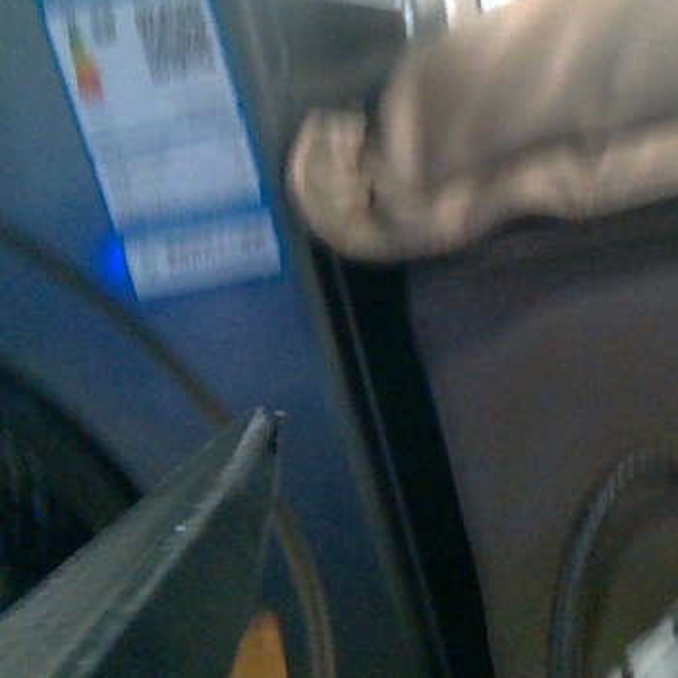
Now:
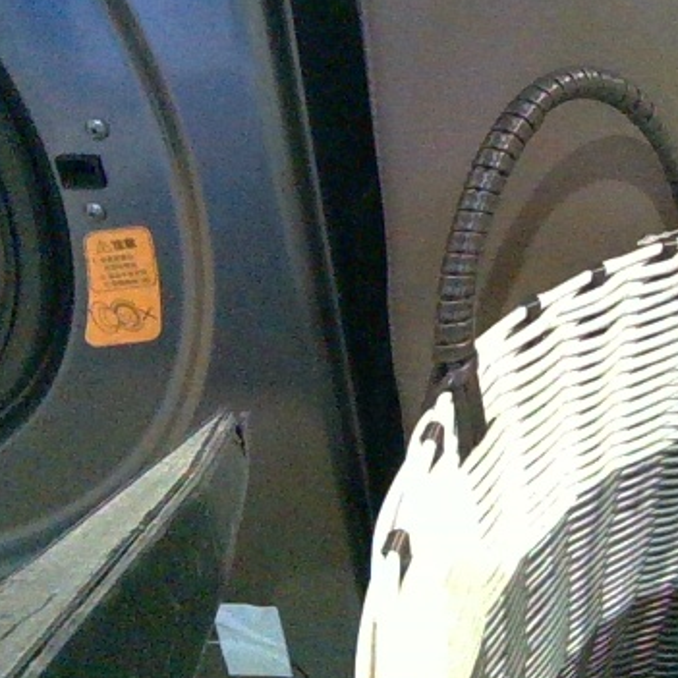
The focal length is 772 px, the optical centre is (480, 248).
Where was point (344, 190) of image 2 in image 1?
[441, 559]
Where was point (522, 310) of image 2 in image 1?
out of view
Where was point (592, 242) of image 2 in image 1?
[669, 576]
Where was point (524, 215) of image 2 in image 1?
[604, 560]
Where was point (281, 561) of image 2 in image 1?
out of view
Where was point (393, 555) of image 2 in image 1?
out of view
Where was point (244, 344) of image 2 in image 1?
out of view
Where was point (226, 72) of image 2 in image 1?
[337, 493]
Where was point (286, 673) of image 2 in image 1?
out of view
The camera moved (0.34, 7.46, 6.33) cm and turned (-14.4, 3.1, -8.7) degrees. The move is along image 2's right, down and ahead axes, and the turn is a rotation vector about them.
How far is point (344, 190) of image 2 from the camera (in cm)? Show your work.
Match in image 1: (441, 559)
Lens distortion: small
With the camera's turn undone = (441, 559) rotated by (14.4, -3.1, 8.7) degrees = (373, 340)
Disparity in y = 340 - 190 = 150 px
Pixels from centre = 340 - 248 = 92 px
Depth = (focal length * move down - pixels from centre * move ahead) / disparity = (772 * 7.46 - 92 * 6.33) / 150 = (5759.12 - 582.36) / 150 = 5176.76 / 150 = 34.5 cm
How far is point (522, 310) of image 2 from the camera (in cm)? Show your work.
Match in image 1: out of view, so can't triangulate
Estimated depth ~ 26.7 cm
